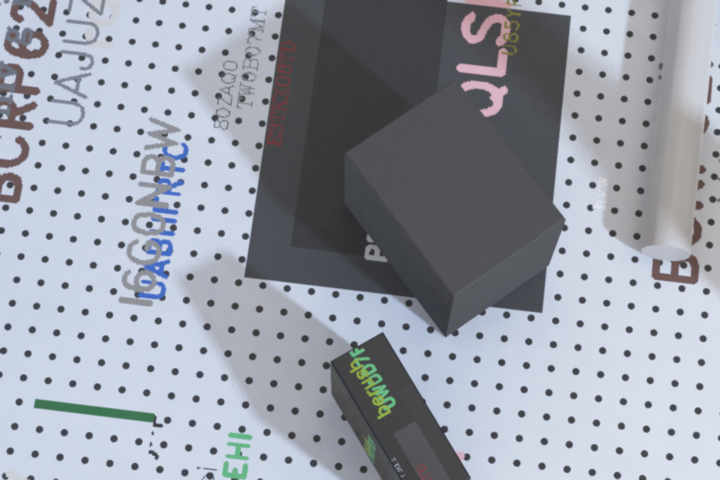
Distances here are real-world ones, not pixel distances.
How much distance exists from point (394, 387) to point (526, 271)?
10.8cm

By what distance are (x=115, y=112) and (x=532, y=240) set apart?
244 mm

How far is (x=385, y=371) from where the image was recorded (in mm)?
853

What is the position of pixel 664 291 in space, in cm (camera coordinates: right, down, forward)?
(15.6, 2.6, 94.0)

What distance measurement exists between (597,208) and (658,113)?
0.192ft

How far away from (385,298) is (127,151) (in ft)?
0.514

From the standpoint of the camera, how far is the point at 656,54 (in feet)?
3.212

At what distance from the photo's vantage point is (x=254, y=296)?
3.076 ft

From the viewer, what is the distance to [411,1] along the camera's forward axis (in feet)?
3.240

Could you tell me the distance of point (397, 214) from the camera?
2.852 feet

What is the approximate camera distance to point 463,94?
2.913 ft

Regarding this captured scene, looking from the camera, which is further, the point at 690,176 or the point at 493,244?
the point at 690,176

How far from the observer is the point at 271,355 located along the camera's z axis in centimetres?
92.8

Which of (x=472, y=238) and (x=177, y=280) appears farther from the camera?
(x=177, y=280)

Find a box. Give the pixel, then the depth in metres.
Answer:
(451, 207), 0.871 metres

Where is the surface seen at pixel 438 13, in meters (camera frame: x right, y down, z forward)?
(0.042, -0.122, 0.985)

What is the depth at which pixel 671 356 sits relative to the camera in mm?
930

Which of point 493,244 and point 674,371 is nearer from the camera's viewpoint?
point 493,244
